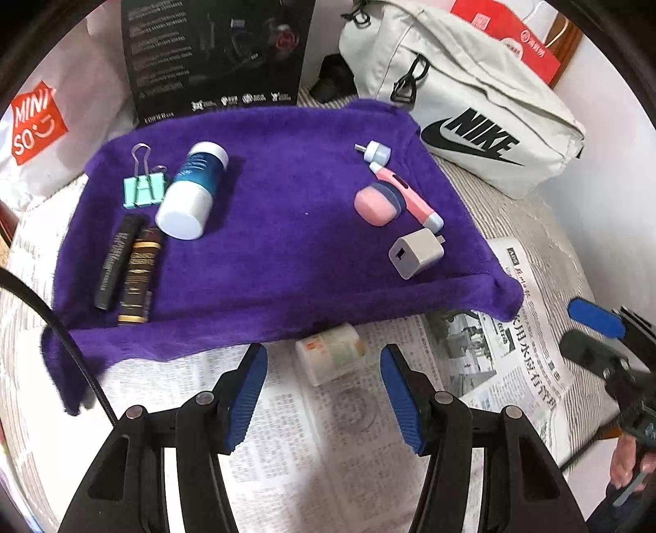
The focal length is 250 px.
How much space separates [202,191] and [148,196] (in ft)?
0.226

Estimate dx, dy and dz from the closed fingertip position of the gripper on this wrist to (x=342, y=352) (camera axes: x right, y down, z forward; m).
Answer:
(0.010, 0.002, 0.000)

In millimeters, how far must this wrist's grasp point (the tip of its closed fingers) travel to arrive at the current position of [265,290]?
59

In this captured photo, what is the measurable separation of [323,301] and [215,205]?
0.124m

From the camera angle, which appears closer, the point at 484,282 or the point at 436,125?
the point at 484,282

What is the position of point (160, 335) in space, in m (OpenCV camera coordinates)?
(-0.085, 0.026, 0.109)

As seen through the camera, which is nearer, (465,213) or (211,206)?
(211,206)

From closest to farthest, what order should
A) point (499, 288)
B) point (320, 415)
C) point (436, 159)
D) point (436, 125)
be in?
point (320, 415), point (499, 288), point (436, 125), point (436, 159)

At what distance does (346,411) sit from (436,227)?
0.533 ft

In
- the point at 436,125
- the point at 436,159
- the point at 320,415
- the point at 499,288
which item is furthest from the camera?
the point at 436,159

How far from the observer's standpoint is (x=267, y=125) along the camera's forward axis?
0.209m

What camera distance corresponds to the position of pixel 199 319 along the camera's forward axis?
0.116 metres

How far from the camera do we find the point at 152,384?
127 millimetres

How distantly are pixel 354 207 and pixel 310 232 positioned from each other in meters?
0.048

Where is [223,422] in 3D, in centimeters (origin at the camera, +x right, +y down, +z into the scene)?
(-3.2, 4.3, 6.6)

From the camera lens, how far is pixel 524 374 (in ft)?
0.563

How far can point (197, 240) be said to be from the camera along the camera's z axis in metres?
0.167

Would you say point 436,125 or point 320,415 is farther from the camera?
point 436,125

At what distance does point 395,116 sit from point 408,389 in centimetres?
27.3

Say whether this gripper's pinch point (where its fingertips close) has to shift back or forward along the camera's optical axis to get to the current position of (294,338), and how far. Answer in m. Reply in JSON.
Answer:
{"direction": "forward", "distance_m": 0.026}

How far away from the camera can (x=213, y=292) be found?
0.507ft

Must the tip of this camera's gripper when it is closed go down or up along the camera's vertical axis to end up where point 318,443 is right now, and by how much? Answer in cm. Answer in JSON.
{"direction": "down", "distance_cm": 6.3}

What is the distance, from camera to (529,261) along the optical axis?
238mm

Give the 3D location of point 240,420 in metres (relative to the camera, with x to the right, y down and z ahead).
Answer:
(-0.030, 0.048, 0.077)

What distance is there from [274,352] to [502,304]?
0.188 metres

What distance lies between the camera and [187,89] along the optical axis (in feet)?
0.636

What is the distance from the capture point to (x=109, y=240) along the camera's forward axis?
0.497ft
